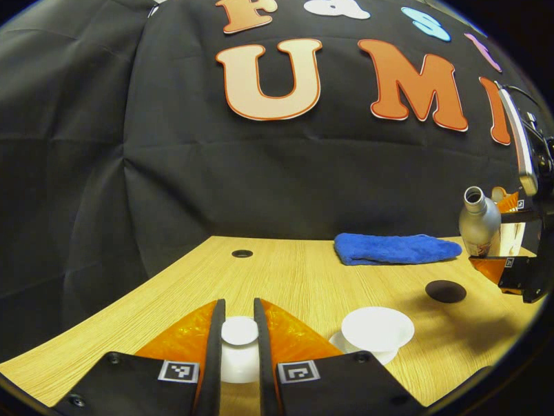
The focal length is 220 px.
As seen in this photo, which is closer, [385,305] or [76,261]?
[385,305]

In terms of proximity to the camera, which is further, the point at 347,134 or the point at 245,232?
the point at 245,232

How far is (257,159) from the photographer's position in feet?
2.03

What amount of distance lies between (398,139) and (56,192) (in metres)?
0.89

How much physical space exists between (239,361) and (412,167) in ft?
2.19

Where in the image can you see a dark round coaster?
(445, 291)

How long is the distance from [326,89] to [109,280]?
2.876ft

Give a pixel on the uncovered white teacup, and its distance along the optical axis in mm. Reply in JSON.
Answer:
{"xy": [377, 328], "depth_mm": 182}

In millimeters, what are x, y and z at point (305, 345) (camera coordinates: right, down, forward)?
(17, 73, 86)

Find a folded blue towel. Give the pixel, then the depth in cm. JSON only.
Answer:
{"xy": [396, 248], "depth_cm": 51.0}

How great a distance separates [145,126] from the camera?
1.820 ft

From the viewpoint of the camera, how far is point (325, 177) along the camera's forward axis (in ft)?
2.00

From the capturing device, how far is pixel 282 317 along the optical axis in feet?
0.38

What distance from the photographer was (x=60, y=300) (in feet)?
0.91

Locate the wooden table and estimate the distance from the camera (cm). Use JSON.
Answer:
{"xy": [275, 274], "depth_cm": 45.4}

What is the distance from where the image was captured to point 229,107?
0.58 metres

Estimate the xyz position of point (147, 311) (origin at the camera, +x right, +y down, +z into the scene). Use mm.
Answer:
(-188, 181, 258)

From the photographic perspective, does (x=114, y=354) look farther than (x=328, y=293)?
No

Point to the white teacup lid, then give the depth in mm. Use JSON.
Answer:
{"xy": [240, 331], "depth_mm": 99}

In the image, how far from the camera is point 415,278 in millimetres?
392

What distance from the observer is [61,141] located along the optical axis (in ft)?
0.99

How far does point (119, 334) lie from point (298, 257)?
448mm

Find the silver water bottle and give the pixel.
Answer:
(478,228)
